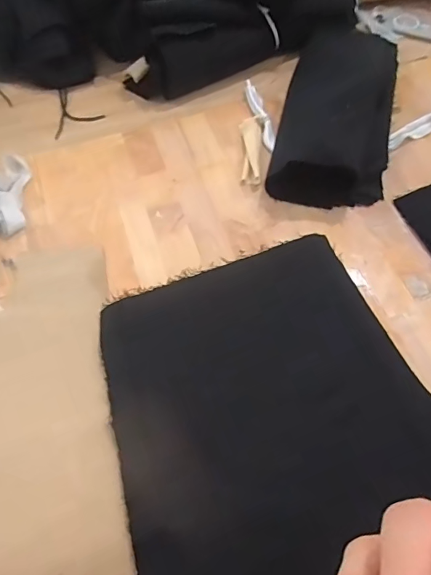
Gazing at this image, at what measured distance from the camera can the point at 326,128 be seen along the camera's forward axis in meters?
0.635

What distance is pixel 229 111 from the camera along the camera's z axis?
79.1cm

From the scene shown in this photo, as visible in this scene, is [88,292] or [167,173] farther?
[167,173]

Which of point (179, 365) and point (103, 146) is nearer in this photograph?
point (179, 365)

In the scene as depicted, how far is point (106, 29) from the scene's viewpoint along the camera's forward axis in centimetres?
85.6

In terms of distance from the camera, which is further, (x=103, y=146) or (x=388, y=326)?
(x=103, y=146)

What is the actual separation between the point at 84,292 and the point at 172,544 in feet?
1.083

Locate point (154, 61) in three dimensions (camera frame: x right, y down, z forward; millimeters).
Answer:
(-111, -415, 790)

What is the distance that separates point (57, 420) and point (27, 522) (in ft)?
0.348

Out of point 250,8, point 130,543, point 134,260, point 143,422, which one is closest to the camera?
point 130,543

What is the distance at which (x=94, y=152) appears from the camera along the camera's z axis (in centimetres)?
74.6

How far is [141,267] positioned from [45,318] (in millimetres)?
148

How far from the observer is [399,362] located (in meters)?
0.521

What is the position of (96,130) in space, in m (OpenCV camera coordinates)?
(-0.216, -0.285, 0.781)

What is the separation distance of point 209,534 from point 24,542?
187 mm

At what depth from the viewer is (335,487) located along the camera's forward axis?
450 mm

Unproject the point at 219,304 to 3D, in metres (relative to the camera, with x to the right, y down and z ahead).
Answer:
(0.005, 0.020, 0.514)

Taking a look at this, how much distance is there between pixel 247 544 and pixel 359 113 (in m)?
0.608

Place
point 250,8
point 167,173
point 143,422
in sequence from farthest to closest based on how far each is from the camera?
point 250,8
point 167,173
point 143,422

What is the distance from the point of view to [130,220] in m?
0.664

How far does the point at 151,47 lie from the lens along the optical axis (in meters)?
0.777

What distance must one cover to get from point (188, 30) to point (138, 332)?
1.870ft

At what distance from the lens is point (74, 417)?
50.7 cm
